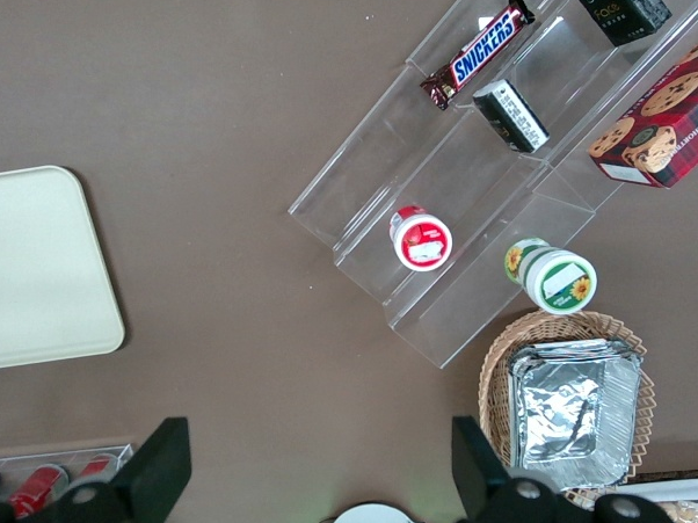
How far does pixel (216, 167) lie from the point of view of this shot? 57 cm.
How far is pixel (513, 451) from me, looking through this camera? 62 cm.
Give me the range from the camera to pixel (313, 22). 52 cm.
